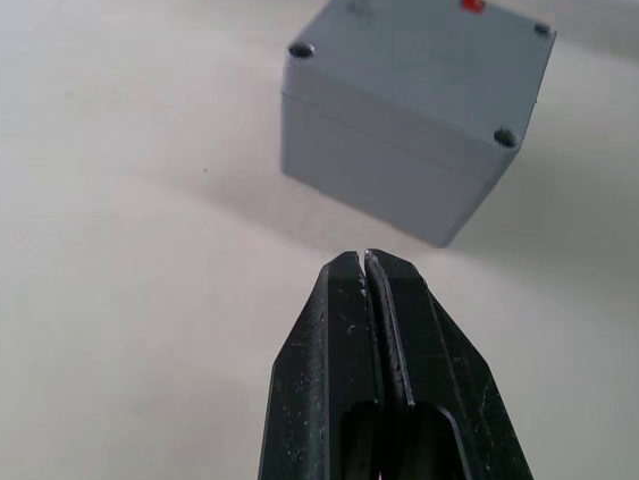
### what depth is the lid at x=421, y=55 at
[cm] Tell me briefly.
Maybe 14.8 centimeters.

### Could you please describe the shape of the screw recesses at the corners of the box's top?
Round

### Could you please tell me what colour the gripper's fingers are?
Black

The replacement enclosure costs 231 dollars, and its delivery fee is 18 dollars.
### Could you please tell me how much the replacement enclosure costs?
The replacement enclosure costs 231 dollars.

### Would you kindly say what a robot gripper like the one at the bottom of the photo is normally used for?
It is normally used for grasping and holding objects.

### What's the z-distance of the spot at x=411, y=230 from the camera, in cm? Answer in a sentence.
It's 17.7 centimeters away.

